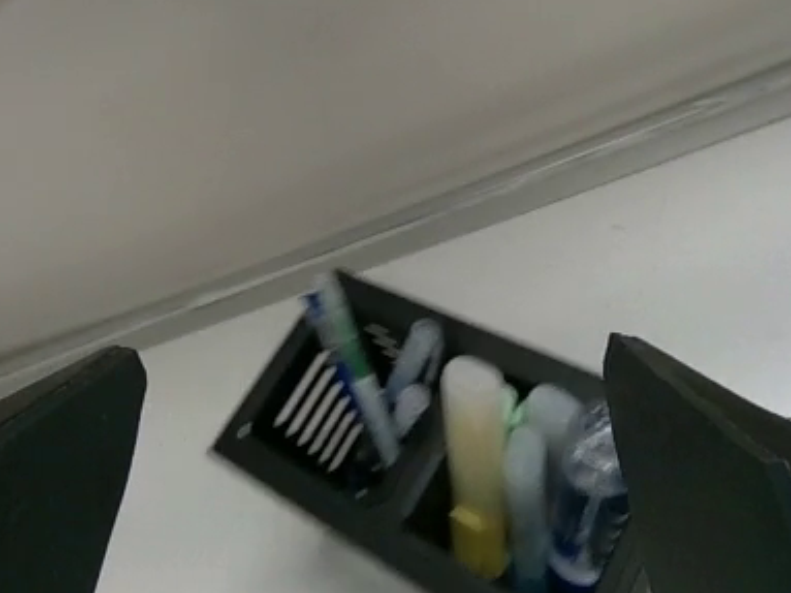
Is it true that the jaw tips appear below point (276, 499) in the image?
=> no
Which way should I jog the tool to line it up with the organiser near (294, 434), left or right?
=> left
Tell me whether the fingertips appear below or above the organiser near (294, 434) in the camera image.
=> above
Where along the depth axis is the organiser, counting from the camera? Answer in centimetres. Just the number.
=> 39.3
